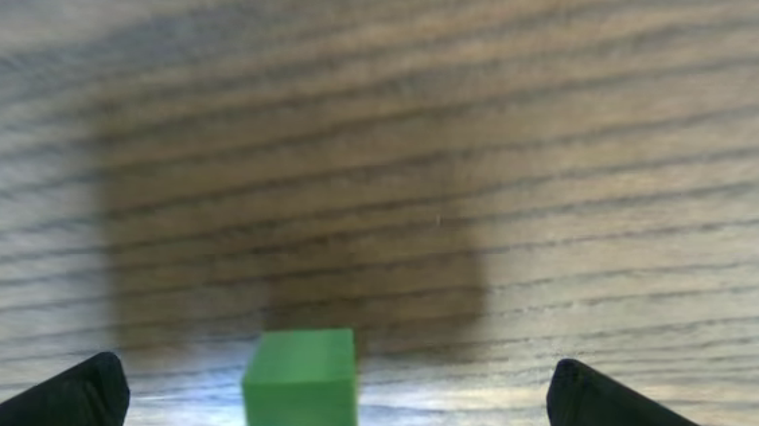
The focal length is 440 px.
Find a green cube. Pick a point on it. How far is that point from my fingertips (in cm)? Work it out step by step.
Where the fingertips would meet: pixel (335, 381), depth: about 9.9 cm
Green cube: pixel (299, 385), depth: about 9.9 cm
Forward = object depth - fingertip depth = 9.9 - 9.9 = 0.0 cm
Right of the fingertips: about -0.8 cm
Down from the fingertips: about 0.1 cm
Straight-line distance = sqrt(forward^2 + right^2 + down^2) = sqrt(0.0^2 + (-0.8)^2 + 0.1^2) = 0.8 cm
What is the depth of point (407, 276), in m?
0.124
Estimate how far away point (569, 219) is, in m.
0.120
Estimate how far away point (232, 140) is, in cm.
11.6
